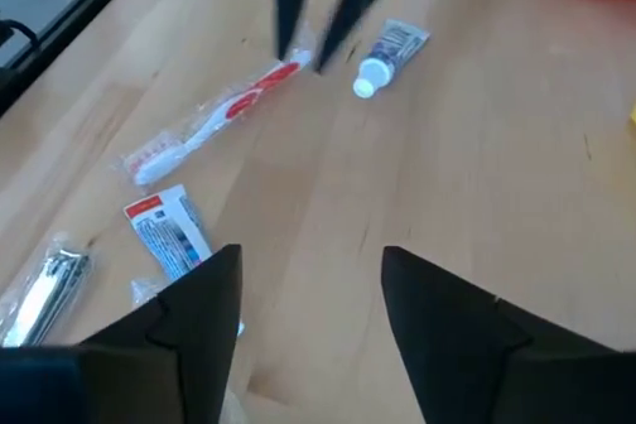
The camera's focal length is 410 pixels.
Question: How big is the sideways gap from the hand to the white mini tube near (401, 39), and which way?
A: right 8.3 cm
B: left 8.3 cm
Answer: A

Question: If the gripper moves 10 cm in the direction it points, is it still short of the white mini tube near (401, 39), or not?
A: No
B: Yes
Answer: B

